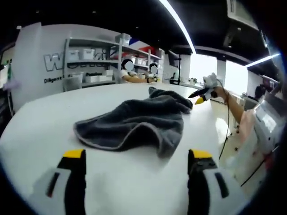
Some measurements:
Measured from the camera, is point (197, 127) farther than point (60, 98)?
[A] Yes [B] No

[B]

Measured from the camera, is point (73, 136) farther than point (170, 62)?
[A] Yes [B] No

[B]

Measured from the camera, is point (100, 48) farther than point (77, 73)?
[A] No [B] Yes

[B]

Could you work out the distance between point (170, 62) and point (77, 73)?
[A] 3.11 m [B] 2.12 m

[B]

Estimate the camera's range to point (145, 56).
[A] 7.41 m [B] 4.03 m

[B]

